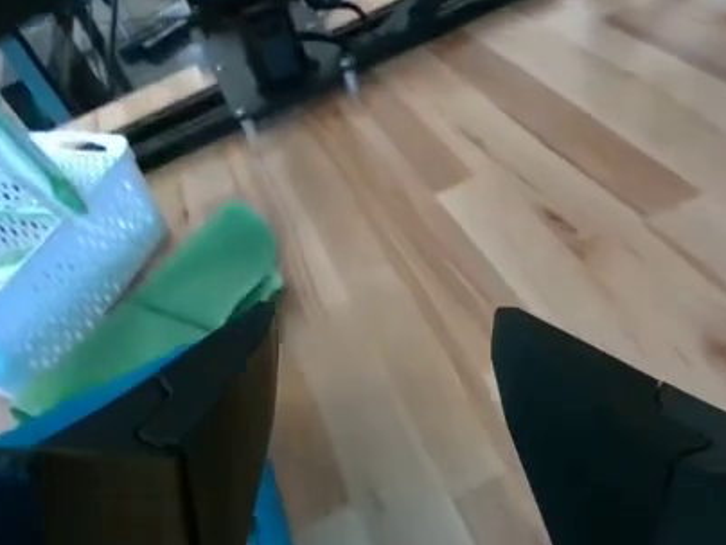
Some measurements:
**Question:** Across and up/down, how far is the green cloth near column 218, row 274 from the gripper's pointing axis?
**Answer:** Left by 94 millimeters, down by 107 millimeters.

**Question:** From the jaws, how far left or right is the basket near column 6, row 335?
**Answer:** Left by 213 millimeters.

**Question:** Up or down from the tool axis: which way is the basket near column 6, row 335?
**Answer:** Down.

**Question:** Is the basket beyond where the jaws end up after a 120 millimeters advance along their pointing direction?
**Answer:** Yes.

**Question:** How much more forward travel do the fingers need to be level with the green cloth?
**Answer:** 282 millimeters.

